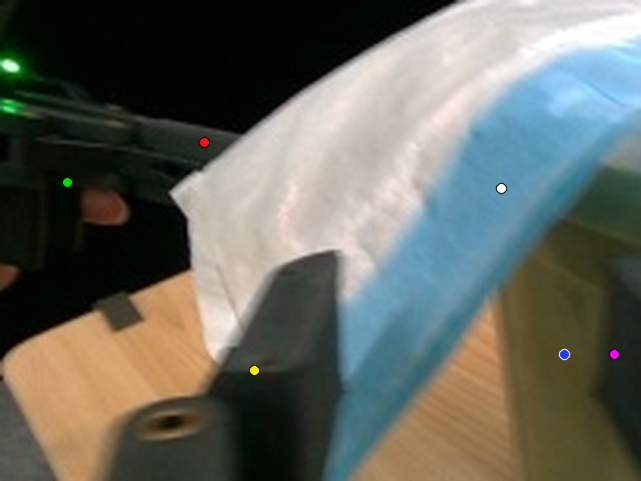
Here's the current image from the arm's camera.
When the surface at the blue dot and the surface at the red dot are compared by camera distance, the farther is the surface at the red dot.
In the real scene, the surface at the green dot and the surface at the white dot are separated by 13.4 cm, point to point.
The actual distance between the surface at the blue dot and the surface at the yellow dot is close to 11.4 cm.
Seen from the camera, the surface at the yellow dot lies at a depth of 7.3 cm.
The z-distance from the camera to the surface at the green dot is 20.7 cm.
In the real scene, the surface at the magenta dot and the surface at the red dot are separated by 14.7 cm, point to point.
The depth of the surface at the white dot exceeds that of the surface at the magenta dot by 3.5 cm.
